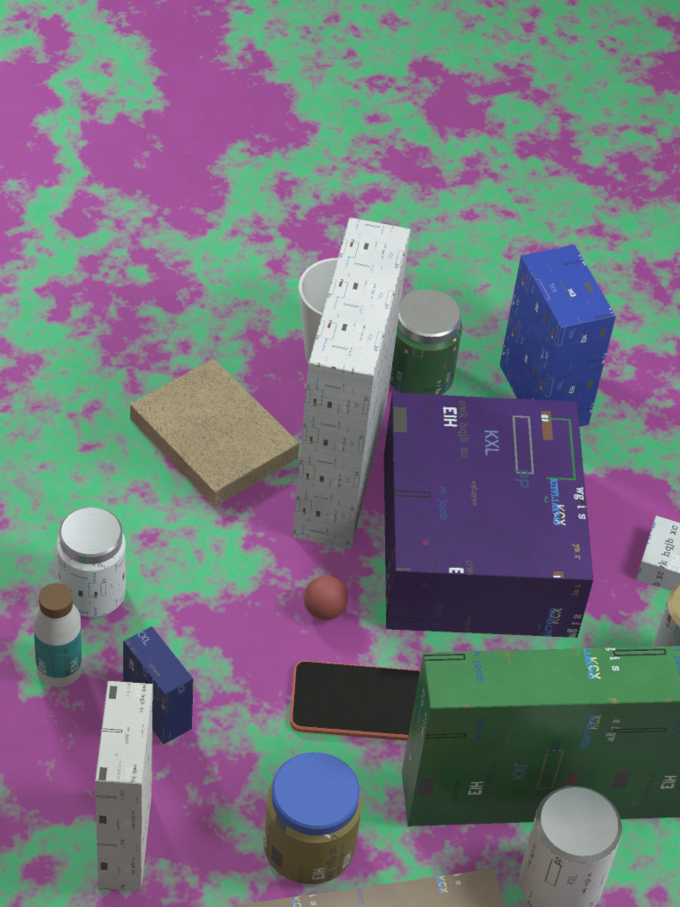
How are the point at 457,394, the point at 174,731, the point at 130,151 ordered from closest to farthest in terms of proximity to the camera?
the point at 174,731 → the point at 457,394 → the point at 130,151

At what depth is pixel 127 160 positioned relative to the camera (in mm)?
2457

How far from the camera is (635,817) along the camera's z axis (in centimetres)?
194.9

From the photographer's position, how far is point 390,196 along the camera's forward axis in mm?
2451

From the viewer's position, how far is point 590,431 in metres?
2.25

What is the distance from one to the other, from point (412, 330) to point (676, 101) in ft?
2.00

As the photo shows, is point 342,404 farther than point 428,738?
Yes

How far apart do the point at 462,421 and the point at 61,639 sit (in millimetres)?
458

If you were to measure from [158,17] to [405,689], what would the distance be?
1.01m

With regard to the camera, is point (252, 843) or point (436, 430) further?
point (436, 430)

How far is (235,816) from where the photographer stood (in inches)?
75.73

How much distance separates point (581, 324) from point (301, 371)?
32.2 cm

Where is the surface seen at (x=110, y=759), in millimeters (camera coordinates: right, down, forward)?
(-186, 248, 1742)

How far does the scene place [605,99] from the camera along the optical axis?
8.484 ft

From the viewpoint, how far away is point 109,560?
199.1 centimetres

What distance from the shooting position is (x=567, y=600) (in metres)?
2.03

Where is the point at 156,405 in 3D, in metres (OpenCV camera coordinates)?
(-0.188, -0.049, 2.193)
